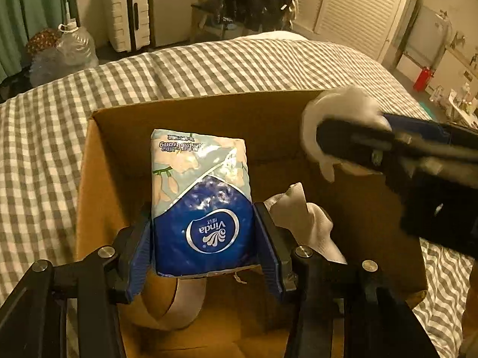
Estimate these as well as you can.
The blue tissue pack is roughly 46 mm across.
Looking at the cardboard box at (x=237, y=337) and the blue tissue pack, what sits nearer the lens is the blue tissue pack.
